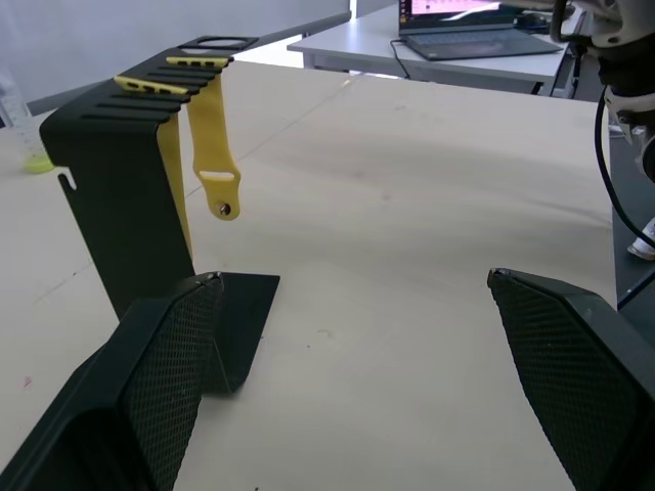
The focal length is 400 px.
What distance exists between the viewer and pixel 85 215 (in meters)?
0.162

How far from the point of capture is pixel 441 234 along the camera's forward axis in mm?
361

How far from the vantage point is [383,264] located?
0.332m

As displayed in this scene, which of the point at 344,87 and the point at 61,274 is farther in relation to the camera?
the point at 344,87

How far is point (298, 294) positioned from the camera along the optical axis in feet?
1.020

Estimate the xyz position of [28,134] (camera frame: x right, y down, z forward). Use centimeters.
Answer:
(-35.4, -13.1, 47.8)

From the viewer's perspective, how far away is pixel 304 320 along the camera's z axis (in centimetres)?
28.9

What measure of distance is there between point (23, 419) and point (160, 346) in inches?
9.72

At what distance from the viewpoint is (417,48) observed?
3.588ft

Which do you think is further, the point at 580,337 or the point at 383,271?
the point at 383,271

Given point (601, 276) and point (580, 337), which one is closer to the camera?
point (580, 337)

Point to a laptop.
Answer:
(481, 37)

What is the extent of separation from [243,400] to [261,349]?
3.8cm

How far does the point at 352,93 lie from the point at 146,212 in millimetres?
588

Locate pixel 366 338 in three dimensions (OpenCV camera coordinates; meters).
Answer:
(0.030, 0.065, 0.274)

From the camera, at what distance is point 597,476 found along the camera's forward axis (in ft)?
0.212

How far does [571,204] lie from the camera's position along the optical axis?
395 mm

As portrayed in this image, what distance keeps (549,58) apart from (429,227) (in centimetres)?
94.2
